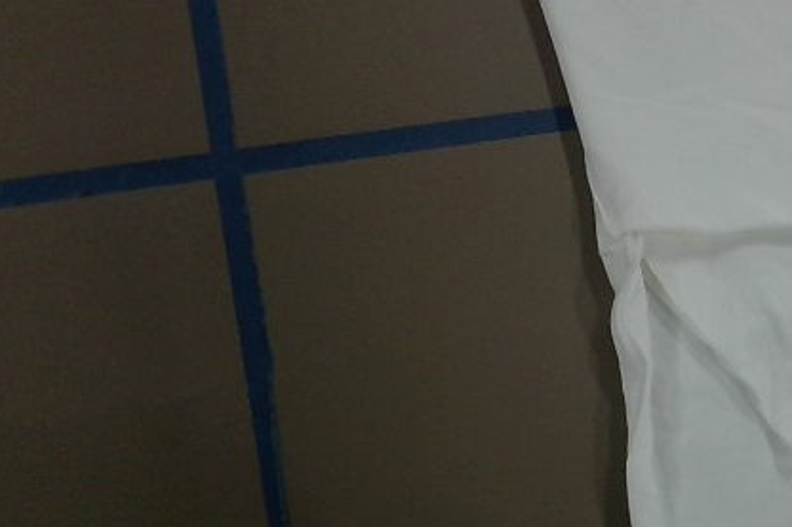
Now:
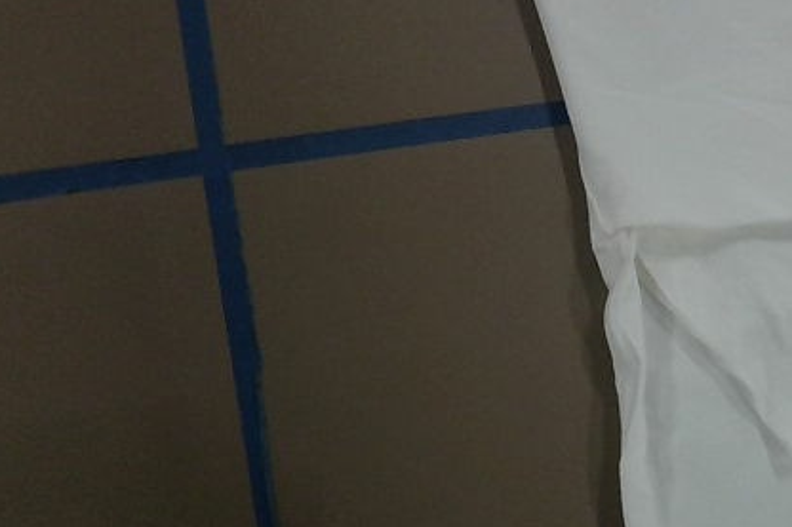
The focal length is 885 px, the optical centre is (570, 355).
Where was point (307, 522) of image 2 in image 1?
[317, 521]
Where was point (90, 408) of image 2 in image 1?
[104, 407]
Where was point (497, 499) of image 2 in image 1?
[505, 499]
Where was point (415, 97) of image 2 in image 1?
[425, 102]
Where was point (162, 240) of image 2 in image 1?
[175, 243]
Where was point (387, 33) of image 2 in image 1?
[397, 39]
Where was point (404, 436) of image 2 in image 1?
[413, 436]
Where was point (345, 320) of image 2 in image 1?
[355, 322]
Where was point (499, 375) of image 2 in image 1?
[507, 377]
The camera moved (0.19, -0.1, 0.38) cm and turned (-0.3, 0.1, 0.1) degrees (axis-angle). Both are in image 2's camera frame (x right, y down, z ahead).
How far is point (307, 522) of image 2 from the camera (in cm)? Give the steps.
Match in image 1: (317, 521)
Lens distortion: small
With the camera's turn undone = (317, 521) rotated by (0.3, -0.1, -0.1) degrees = (316, 517)
Parallax in x = 316 - 307 = 9 px, too small to triangulate
Depth by eye ~ 29.6 cm
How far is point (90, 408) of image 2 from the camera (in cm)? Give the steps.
Match in image 1: (104, 407)
Lens distortion: small
With the camera's turn undone = (104, 407) rotated by (0.3, -0.1, -0.1) degrees = (102, 403)
Parallax in x = 102 - 90 = 12 px
Pixels from centre = 102 - 570 = -468 px
Depth = (focal length * move right - pixels from centre * move ahead) / parallax = (885 * 0.19 - (-468) * 0.38) / 12 = (168.15 - (-177.84)) / 12 = 345.99 / 12 = 28.8 cm
